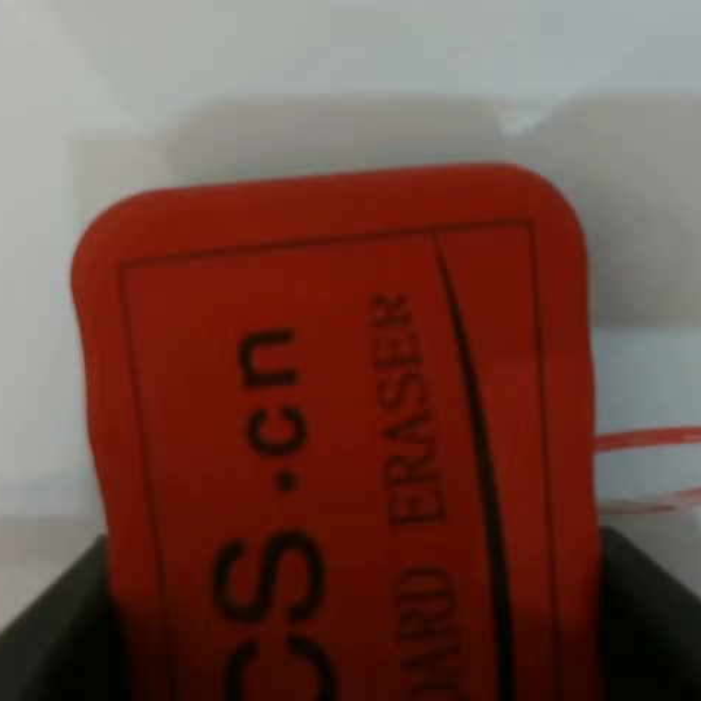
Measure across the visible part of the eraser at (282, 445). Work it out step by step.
Physical size ~ 5.4 cm
Opposite edges: (92, 455), (595, 429)
Size in pixels = sqrt((595 - 92)**2 + (455 - 429)**2) = 504 px
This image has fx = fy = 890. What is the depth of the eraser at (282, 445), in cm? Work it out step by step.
Depth = focal length * physical size / size in pixels = 890 * 5.4 / 504 = 9.5 cm
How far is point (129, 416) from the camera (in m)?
0.094
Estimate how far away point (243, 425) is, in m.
0.094
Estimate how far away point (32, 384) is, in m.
0.117
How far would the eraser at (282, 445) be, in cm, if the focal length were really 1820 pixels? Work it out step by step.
Depth = focal length * physical size / size in pixels = 1820 * 5.4 / 504 = 19.5 cm
